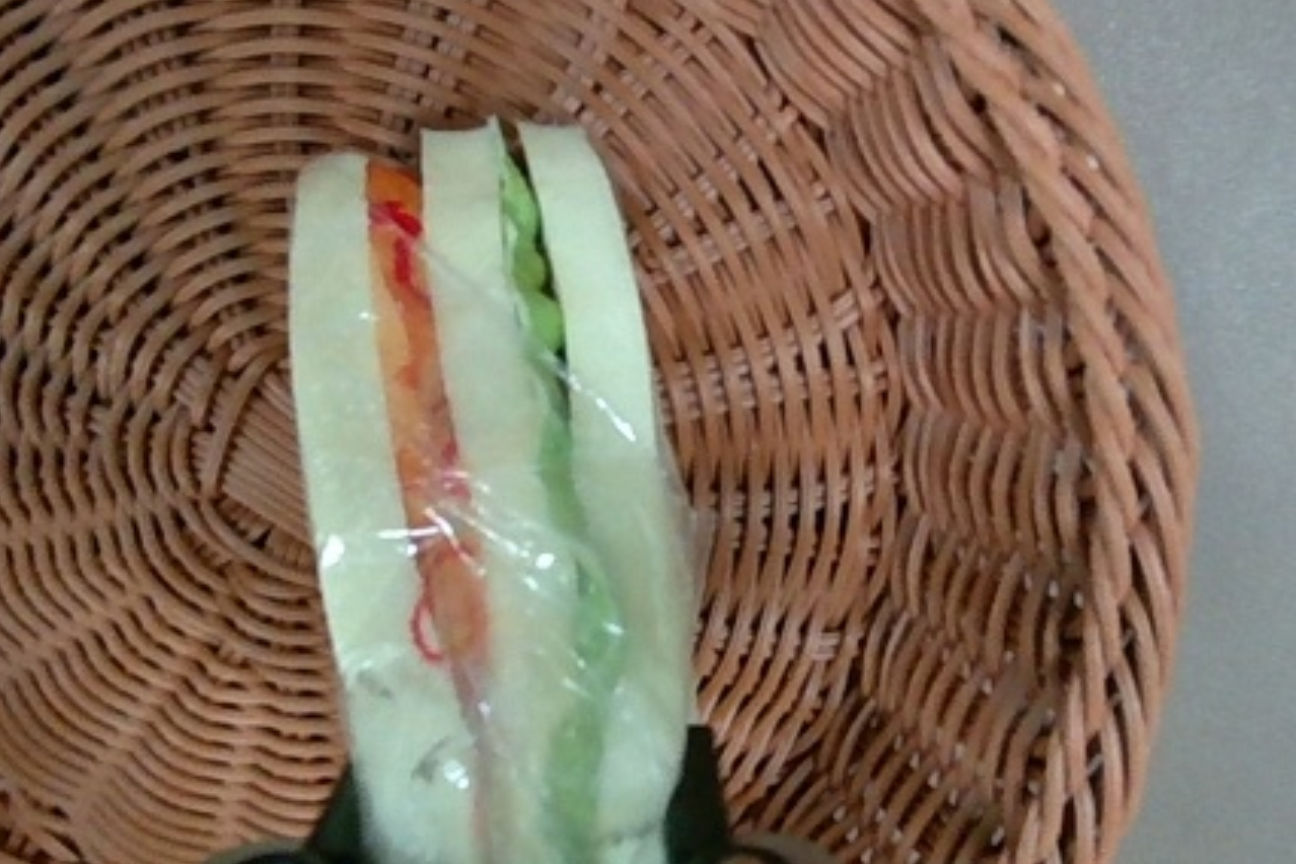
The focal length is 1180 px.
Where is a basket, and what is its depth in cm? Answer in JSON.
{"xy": [932, 181], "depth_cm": 17.9}
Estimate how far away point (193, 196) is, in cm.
21.0
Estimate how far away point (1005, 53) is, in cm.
15.8
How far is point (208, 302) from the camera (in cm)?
21.4
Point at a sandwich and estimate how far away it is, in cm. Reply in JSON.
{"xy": [491, 546], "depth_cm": 15.2}
